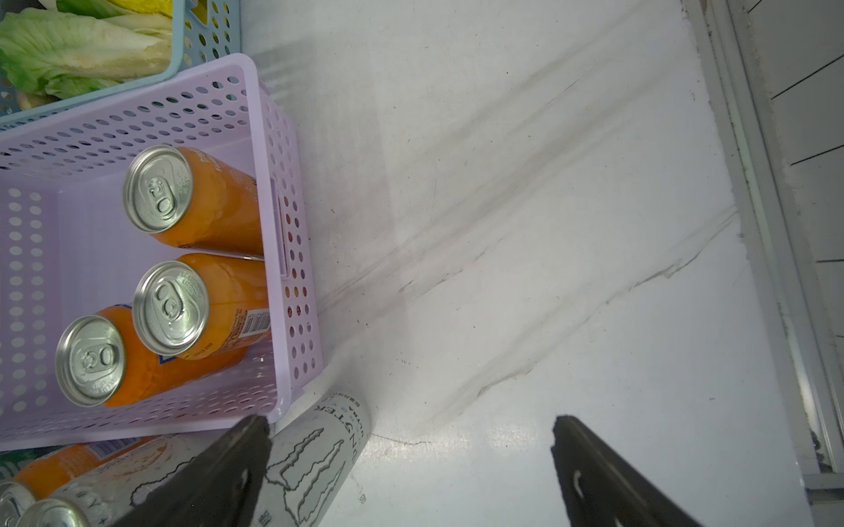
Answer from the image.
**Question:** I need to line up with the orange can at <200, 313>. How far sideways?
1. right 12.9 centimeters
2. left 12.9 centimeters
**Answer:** 2

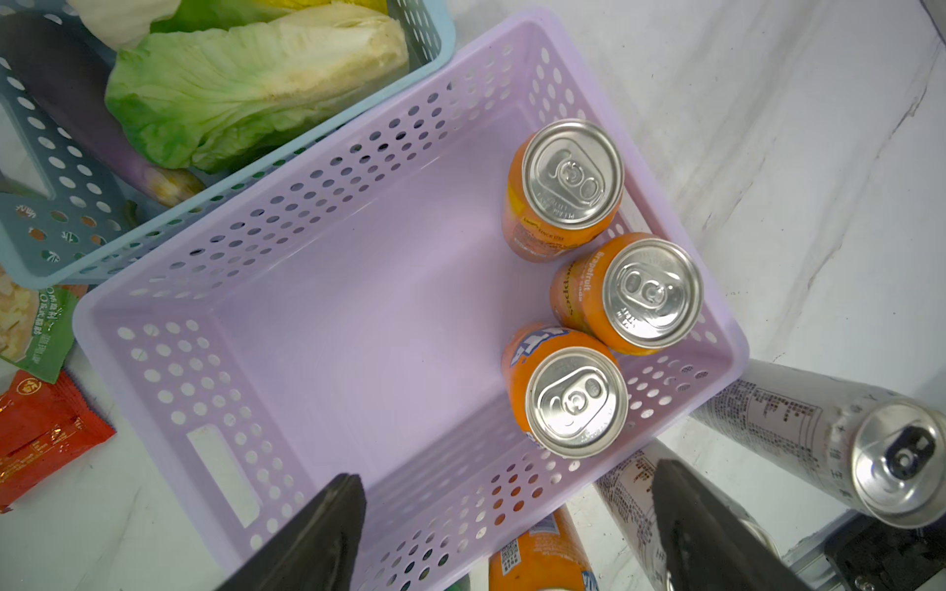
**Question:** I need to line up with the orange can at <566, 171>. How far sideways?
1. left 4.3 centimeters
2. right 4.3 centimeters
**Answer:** 2

